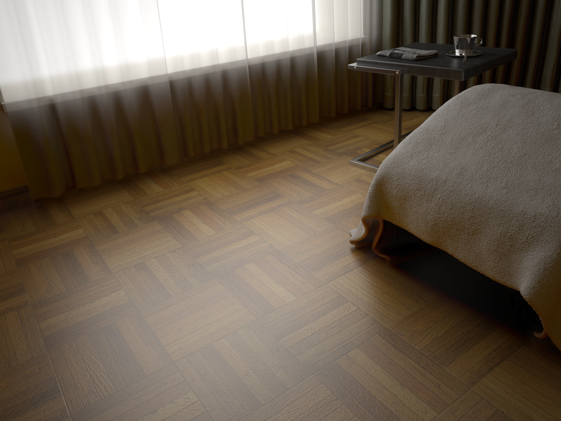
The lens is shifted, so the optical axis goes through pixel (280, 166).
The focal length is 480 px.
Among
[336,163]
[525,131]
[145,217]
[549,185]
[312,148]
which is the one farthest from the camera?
[312,148]

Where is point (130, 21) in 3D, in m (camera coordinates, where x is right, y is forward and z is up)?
(-0.68, 2.18, 0.66)

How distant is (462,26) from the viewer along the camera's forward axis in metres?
2.86

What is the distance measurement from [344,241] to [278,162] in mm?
832

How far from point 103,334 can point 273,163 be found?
50.9 inches

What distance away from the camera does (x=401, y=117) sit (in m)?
2.12

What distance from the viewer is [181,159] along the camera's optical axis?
2617 millimetres

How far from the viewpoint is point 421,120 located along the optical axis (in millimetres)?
2954

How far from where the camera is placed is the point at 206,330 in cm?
137

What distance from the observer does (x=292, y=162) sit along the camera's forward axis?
2.47 meters

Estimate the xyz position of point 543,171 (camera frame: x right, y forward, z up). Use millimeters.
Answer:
(658, 1212, -11)

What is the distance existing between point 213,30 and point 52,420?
5.87 feet

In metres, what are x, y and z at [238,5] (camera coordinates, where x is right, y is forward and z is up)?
(-0.21, 2.44, 0.81)

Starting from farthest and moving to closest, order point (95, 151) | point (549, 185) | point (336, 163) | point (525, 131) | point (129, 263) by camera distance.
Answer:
point (336, 163) > point (95, 151) > point (129, 263) > point (525, 131) > point (549, 185)

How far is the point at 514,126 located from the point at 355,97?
1.76m

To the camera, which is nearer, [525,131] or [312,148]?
[525,131]

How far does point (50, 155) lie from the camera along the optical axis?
6.90 ft

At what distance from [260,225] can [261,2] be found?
49.8 inches

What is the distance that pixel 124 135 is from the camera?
2.32 metres

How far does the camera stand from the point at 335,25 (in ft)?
9.43

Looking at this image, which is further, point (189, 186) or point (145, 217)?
point (189, 186)

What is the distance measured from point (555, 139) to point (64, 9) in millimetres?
1857
